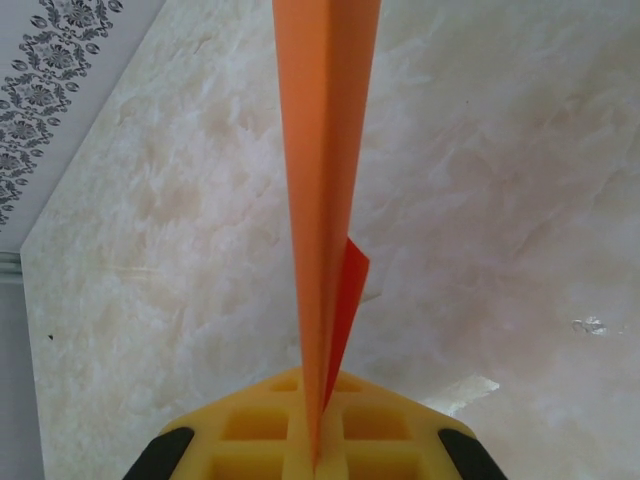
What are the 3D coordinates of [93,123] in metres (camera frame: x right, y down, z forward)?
(-0.304, -0.166, 0.539)

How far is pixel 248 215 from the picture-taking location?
324 millimetres

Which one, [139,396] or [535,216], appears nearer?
[535,216]

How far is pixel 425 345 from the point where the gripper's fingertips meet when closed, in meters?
0.145

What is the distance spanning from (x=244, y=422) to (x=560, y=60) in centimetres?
22.5

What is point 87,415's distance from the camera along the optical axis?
0.449 m

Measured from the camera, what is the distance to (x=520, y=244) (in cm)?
19.9

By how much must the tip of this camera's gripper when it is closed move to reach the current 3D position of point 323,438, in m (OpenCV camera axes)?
(0.001, -0.004, -0.033)

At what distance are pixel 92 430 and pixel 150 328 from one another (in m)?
0.161

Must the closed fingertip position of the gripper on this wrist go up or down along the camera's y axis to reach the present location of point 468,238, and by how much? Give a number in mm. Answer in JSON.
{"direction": "up", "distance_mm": 37}

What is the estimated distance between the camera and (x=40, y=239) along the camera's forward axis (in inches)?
24.01

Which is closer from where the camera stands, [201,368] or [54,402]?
[201,368]

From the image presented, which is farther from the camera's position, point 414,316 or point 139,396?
point 139,396

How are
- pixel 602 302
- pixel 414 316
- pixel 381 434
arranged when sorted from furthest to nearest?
pixel 414 316 > pixel 602 302 > pixel 381 434

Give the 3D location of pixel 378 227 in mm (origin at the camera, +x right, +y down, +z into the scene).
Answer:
(41, -10, 249)

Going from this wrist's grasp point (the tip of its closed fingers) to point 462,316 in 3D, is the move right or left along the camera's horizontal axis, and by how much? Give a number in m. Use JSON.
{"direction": "right", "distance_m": 0.080}

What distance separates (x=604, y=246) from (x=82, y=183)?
1.905 ft

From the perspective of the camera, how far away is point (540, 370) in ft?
0.613

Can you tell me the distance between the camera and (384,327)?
0.239 metres

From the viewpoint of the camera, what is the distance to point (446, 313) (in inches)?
8.54

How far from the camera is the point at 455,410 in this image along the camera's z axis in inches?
8.19

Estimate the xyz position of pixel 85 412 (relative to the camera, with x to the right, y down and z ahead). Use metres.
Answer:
(-0.266, 0.197, 0.453)

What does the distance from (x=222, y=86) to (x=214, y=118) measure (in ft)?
0.100

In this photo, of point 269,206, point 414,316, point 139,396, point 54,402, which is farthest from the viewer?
point 54,402

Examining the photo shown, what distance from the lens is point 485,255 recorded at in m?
0.208

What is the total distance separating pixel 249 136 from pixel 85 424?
1.260ft
